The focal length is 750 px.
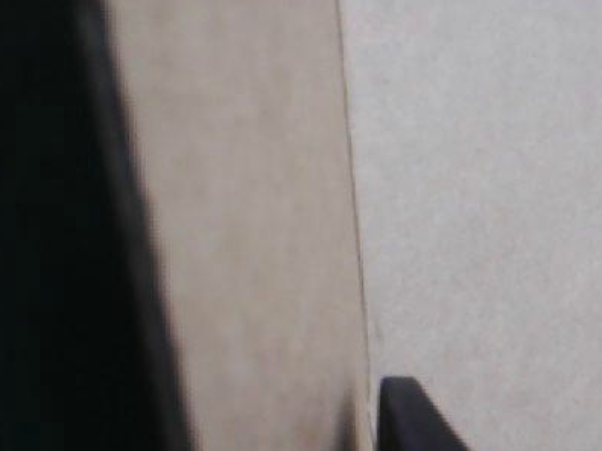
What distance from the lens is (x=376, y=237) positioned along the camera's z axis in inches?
6.21

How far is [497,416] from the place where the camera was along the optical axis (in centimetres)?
18.6

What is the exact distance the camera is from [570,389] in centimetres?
20.0

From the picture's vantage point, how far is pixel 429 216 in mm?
166

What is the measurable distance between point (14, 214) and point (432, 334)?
0.099m

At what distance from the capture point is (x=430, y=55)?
0.161m

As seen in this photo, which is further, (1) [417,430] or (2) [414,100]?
(2) [414,100]

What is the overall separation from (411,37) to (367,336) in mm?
64

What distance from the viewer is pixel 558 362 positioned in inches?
7.72

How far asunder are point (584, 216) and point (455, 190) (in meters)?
0.048

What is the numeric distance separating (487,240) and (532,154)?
2.5 centimetres

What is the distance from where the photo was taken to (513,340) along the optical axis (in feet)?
0.608

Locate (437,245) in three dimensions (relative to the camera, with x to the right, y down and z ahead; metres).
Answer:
(0.031, 0.004, 0.168)

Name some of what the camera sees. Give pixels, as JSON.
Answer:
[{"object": "wall", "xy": [256, 293]}]

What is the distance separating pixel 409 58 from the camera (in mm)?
158

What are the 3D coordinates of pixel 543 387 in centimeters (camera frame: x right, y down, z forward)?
(6.3, 4.2, 19.4)

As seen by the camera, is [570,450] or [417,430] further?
[570,450]
